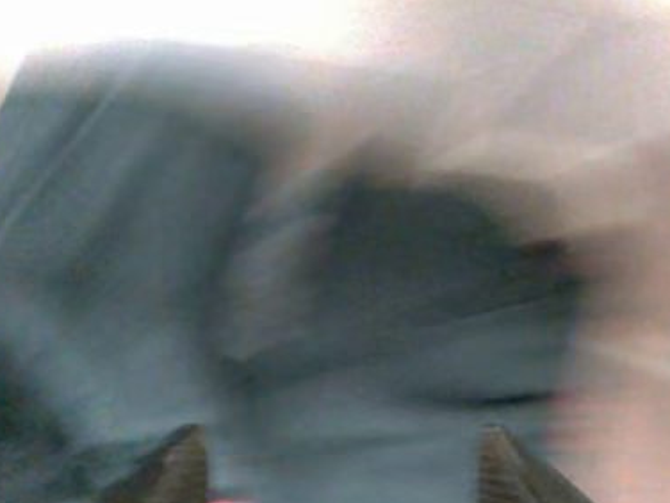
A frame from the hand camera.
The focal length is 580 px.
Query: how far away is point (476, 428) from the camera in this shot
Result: Roughly 235 millimeters from the viewpoint.
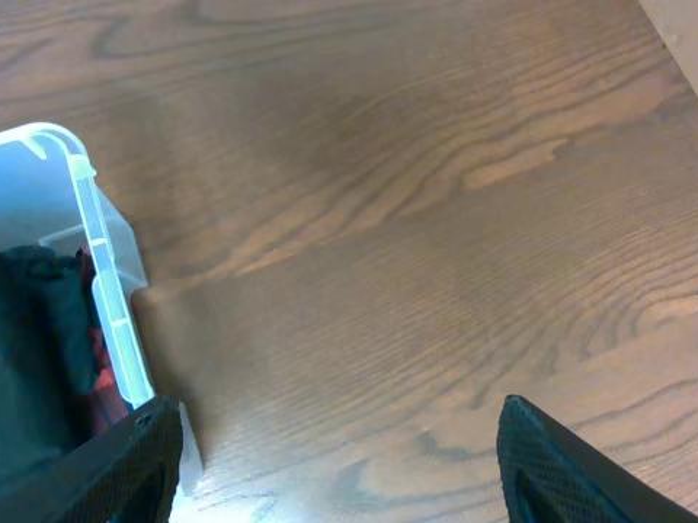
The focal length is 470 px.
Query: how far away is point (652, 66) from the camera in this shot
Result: Roughly 495 millimeters from the viewpoint.
